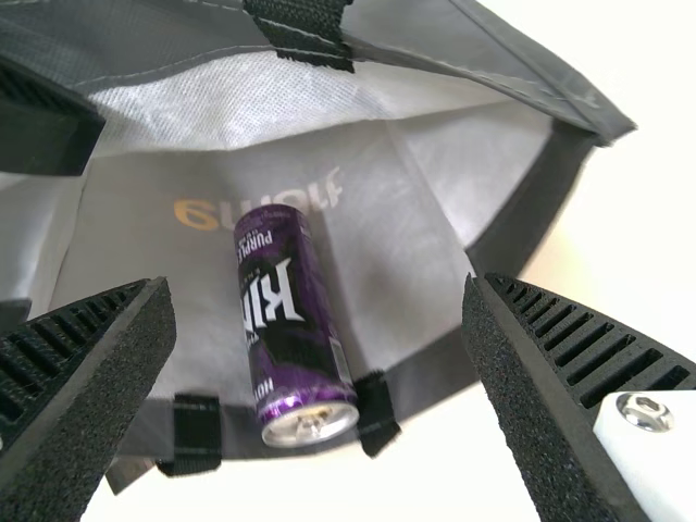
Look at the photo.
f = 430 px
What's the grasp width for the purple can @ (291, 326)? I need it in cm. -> About 5.0 cm.
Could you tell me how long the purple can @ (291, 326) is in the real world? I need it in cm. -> I'd put the purple can @ (291, 326) at 15.6 cm.
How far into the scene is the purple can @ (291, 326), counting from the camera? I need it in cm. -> Depth: 23.9 cm.
